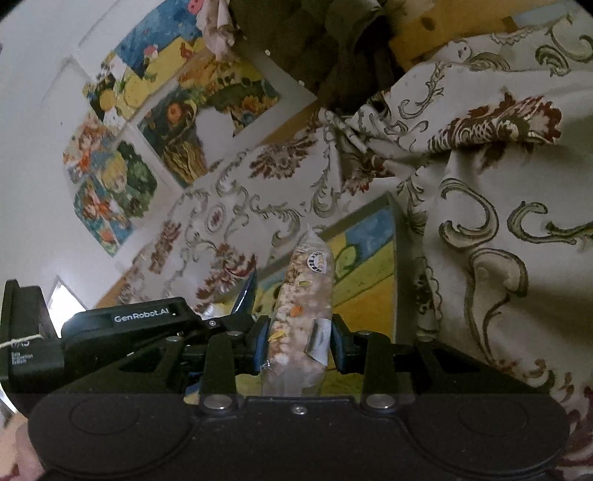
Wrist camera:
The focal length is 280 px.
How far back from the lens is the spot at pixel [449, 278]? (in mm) Roughly 148 millimetres from the viewpoint.
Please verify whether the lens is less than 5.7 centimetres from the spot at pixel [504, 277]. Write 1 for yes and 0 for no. 0
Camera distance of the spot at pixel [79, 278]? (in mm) About 1200 millimetres from the camera.
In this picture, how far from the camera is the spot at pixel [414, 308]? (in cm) Maybe 17.6 centimetres.
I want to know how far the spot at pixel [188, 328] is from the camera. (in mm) I'd estimate 150 millimetres.
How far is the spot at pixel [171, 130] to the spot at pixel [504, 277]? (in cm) Approximately 114.9 centimetres.
